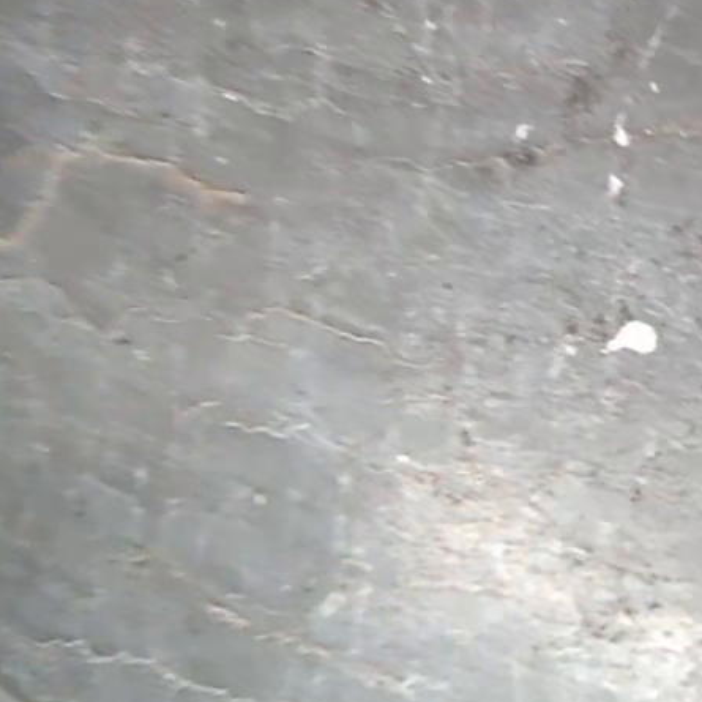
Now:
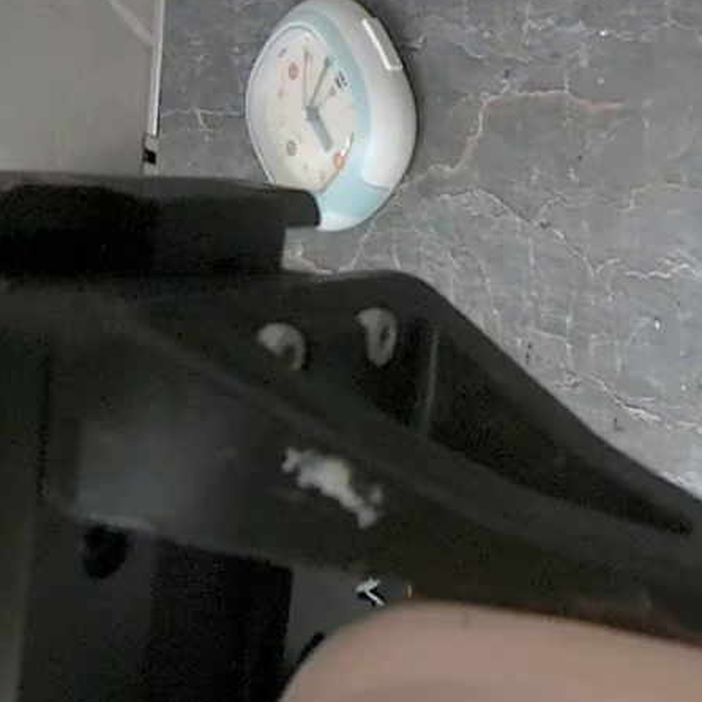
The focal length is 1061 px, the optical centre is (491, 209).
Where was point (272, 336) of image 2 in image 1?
moved
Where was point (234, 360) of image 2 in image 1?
moved
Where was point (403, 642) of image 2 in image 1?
moved
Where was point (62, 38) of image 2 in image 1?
out of view
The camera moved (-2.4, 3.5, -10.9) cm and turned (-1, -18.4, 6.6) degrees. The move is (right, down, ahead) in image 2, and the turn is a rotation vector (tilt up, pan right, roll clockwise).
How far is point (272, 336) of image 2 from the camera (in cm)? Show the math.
Match in image 1: it moved, so can't triangulate
Depth ≈ 11.7 cm
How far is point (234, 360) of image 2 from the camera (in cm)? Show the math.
Match in image 1: it moved, so can't triangulate
Depth ≈ 10.8 cm
